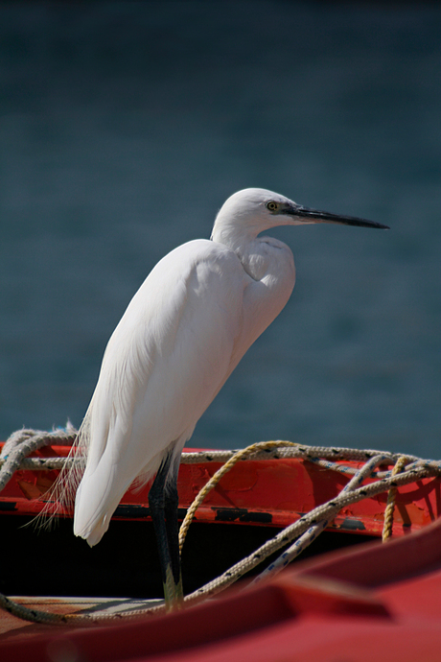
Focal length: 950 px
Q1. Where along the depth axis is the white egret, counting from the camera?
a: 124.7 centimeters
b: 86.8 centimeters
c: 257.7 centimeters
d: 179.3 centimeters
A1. b

